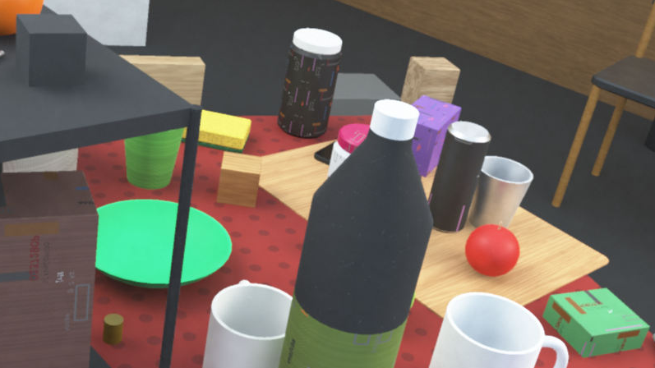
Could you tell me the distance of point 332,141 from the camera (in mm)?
1267

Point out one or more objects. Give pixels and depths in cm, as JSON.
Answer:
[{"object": "box", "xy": [595, 322], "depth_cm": 91.5}, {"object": "jar", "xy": [309, 83], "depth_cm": 121.7}, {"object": "cylinder", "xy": [113, 328], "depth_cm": 78.1}]

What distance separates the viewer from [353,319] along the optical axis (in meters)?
0.607

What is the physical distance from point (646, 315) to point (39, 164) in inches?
75.35

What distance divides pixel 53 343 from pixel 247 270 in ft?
1.109

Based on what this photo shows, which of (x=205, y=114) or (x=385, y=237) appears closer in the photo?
(x=385, y=237)

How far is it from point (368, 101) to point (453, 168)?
1.396 metres

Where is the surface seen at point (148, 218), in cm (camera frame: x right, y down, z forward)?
(-20.0, 3.9, 96.3)

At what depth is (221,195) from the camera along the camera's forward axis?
1049 millimetres

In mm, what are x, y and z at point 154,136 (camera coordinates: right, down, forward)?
(-201, -55, 1008)

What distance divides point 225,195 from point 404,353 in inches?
12.48

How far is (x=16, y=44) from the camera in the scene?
1.873 feet

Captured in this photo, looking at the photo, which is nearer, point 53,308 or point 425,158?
point 53,308

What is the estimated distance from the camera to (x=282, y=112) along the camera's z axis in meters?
1.258

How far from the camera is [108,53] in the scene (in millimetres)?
629

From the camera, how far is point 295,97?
123.1 centimetres

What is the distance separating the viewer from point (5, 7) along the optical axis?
0.591m
